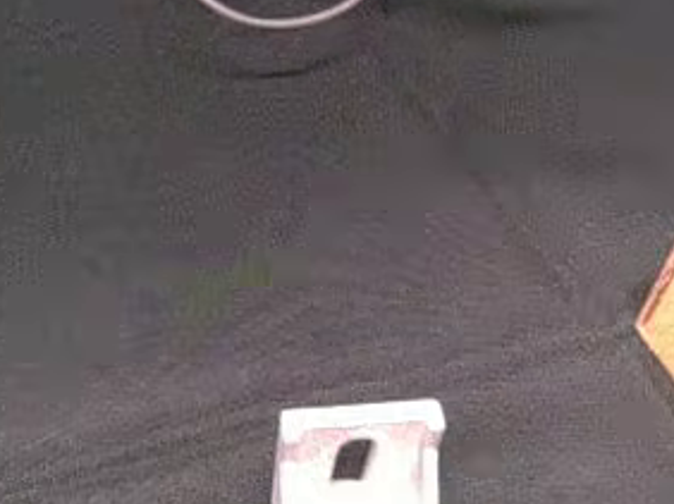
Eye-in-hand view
Question: Which one's nearer, the spot at (426, 493) or the spot at (653, 278)?
Answer: The spot at (426, 493)

Question: does the spot at (464, 407) sit closer to the lens than the spot at (656, 120) does
Answer yes or no.
Answer: Yes

Question: which one is more distant the spot at (228, 158) or the spot at (77, 419)
Answer: The spot at (228, 158)

Question: Compute the depth of the spot at (137, 345) in camera coordinates.
Answer: 9.9 in

